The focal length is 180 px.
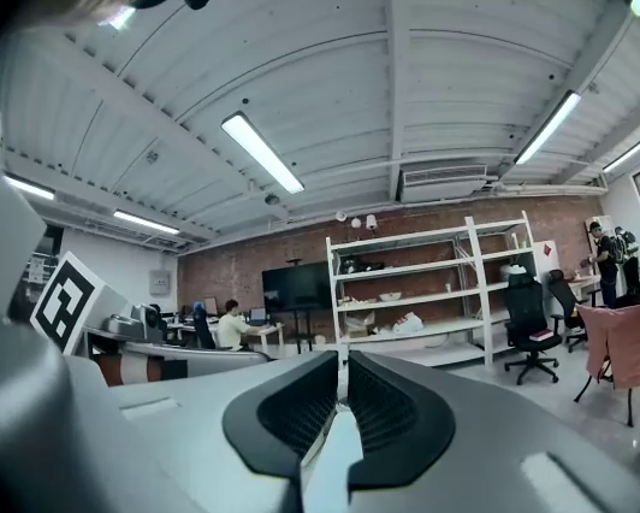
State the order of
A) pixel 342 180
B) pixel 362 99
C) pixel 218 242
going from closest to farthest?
pixel 362 99, pixel 342 180, pixel 218 242

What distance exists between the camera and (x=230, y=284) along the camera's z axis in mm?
3707

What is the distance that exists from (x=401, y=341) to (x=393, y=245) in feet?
4.906

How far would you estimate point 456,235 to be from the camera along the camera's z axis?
221.4 centimetres

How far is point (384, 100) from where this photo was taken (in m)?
1.308

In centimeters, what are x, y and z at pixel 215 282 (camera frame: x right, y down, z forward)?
(-236.1, 56.3, 386.8)

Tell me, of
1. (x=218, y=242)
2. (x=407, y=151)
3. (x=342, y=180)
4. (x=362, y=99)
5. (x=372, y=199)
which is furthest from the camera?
(x=218, y=242)

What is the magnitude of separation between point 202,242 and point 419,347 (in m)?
5.118

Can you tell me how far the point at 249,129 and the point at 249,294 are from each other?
296.0cm

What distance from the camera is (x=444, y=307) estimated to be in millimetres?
2299

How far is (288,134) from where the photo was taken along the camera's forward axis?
1.716 meters

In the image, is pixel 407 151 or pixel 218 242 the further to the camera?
pixel 218 242

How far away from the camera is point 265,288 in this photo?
9.587ft

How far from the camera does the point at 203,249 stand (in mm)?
4206

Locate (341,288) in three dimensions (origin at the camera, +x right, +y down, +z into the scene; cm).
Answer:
(32.5, 50.1, 279.9)

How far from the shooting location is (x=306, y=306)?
2637 millimetres

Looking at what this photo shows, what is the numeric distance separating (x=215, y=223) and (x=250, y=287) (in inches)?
62.16

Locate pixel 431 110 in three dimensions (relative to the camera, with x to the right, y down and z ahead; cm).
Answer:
(105.1, -148.3, 132.0)

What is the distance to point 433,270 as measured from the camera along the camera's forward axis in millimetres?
2454

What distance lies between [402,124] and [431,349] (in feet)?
9.357

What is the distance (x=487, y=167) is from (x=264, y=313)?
4.347 meters

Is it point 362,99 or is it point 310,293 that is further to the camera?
point 310,293
